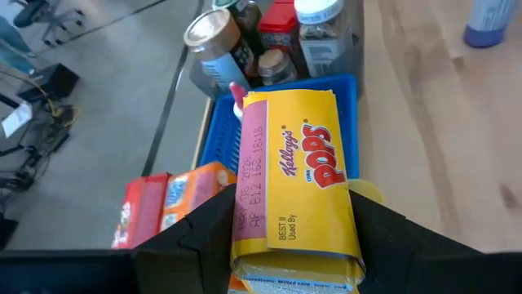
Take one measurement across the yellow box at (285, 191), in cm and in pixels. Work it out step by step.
Physical size ~ 3.8 cm
Edge pixels: (236, 191), (348, 191)
Apparent size = 348 - 236 = 112 px
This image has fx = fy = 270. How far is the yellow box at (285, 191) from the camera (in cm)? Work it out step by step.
Distance = focal length * physical size / apparent size = 270 * 3.8 / 112 = 9.2 cm
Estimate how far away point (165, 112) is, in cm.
187.5
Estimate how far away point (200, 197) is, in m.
0.160
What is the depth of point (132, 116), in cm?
201.4
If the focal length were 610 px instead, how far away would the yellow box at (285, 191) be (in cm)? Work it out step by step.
Distance = focal length * physical size / apparent size = 610 * 3.8 / 112 = 20.7 cm
